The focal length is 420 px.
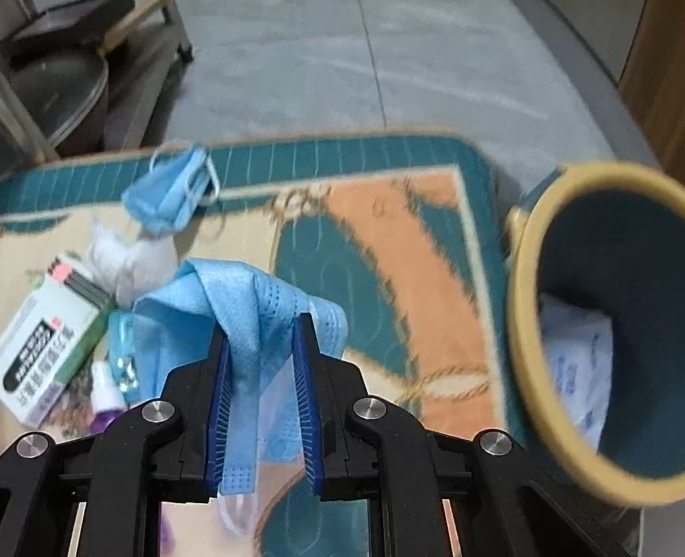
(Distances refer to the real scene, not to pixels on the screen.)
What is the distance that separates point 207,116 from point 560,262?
65.0 centimetres

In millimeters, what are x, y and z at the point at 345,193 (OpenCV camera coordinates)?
(3, -65, 315)

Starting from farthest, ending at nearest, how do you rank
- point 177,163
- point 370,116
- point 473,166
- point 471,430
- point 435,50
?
1. point 435,50
2. point 370,116
3. point 473,166
4. point 177,163
5. point 471,430

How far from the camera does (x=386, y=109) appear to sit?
698mm

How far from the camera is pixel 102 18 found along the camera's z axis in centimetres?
53.1

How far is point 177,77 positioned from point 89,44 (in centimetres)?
32.4

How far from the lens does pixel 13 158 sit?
1.214ft

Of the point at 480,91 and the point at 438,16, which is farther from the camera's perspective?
the point at 438,16

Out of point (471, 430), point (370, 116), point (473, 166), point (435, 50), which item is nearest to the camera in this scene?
point (471, 430)

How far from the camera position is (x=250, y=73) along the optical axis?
0.77 m

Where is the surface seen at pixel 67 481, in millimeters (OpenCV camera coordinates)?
(-49, 41, 60)

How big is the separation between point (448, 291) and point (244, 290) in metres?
0.18

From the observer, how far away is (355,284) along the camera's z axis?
282 millimetres

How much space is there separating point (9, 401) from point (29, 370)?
30mm

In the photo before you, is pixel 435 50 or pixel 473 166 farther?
pixel 435 50

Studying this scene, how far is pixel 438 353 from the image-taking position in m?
0.26

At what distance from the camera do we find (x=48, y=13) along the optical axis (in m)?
0.61

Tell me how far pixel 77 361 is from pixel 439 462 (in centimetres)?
26.9

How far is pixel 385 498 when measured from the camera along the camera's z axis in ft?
0.20

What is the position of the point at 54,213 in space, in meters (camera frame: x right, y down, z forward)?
(-0.270, -0.057, 0.320)

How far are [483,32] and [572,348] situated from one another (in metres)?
0.77

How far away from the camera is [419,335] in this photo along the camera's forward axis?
0.862ft

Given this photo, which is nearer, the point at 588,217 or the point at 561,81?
the point at 588,217
